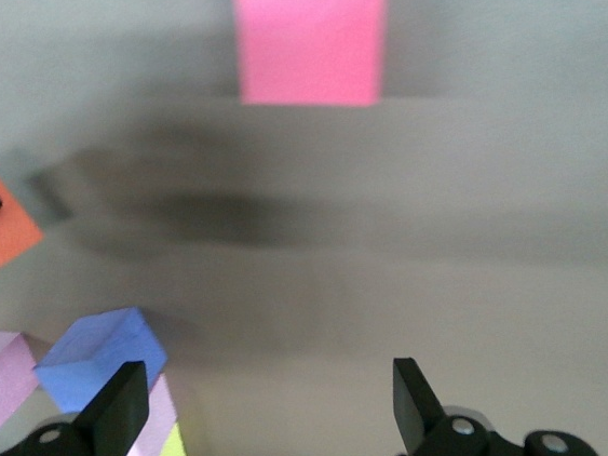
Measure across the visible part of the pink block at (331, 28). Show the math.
Actual size ≈ 6.2 cm
Edge pixels: (238, 28), (383, 28)
Size in pixels = 383 − 238 = 145 px
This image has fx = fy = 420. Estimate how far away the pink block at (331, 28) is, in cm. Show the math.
Depth = focal length × actual size / size in pixels = 420 × 6.2 / 145 = 18.0 cm
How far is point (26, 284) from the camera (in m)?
0.355
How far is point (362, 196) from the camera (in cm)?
26.7
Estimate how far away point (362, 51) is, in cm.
17.4
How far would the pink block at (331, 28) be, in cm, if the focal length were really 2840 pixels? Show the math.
Depth = focal length × actual size / size in pixels = 2840 × 6.2 / 145 = 121.4 cm
